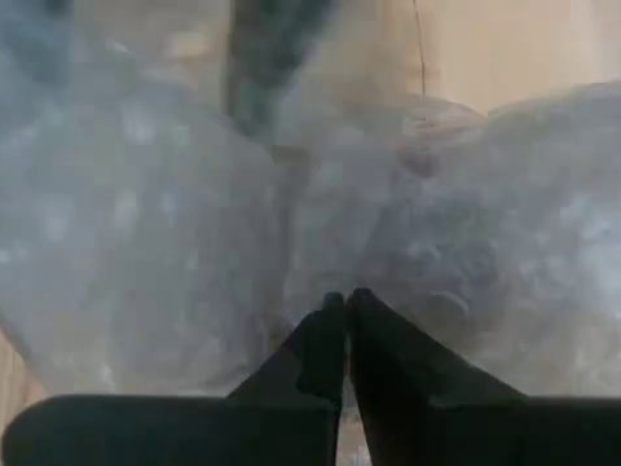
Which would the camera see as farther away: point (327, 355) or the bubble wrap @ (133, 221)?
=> The farther one is the bubble wrap @ (133, 221).
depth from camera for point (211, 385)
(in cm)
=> The depth is 18.3cm.
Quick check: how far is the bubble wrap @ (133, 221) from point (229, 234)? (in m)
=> Close to 0.054m.
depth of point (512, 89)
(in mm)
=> About 239mm from the camera.
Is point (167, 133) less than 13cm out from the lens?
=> No.
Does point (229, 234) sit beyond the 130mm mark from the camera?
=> Yes.
